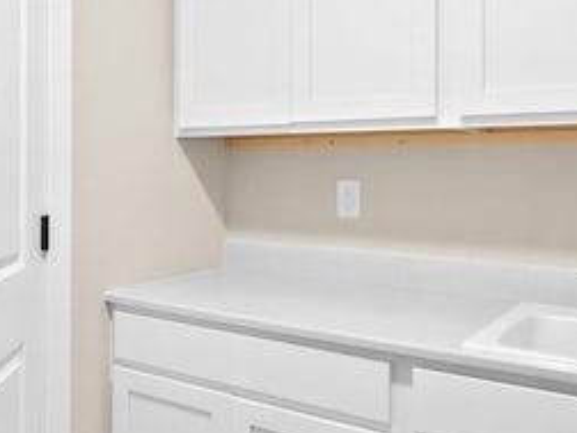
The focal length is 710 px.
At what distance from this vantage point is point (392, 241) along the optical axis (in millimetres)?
2361

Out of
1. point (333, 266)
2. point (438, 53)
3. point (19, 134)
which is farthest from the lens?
point (333, 266)

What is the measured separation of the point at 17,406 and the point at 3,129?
64 cm

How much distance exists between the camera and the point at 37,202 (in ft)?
5.55

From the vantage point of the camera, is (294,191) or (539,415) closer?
(539,415)

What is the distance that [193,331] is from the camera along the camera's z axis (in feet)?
6.22

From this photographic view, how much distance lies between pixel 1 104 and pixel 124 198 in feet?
2.42

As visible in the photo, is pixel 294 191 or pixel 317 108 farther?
pixel 294 191

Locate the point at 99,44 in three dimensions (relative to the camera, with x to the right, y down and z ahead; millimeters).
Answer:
(-544, -496, 1978)

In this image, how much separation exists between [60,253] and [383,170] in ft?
3.51

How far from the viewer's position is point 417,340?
1661mm

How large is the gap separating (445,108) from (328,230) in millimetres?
667

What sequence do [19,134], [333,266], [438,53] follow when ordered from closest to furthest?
[19,134], [438,53], [333,266]

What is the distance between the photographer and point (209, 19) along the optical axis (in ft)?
7.34

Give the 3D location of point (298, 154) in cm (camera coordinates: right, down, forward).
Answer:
(2, -21, 249)

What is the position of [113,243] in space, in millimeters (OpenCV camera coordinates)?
(-521, 83, 2061)

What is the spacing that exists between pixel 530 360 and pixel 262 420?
64 cm

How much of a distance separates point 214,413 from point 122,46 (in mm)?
1081

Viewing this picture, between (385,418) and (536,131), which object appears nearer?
(385,418)

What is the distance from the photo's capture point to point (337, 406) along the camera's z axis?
5.61ft

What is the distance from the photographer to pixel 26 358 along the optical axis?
1.65 m

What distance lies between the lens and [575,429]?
1.49 m

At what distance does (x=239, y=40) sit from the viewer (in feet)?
7.20
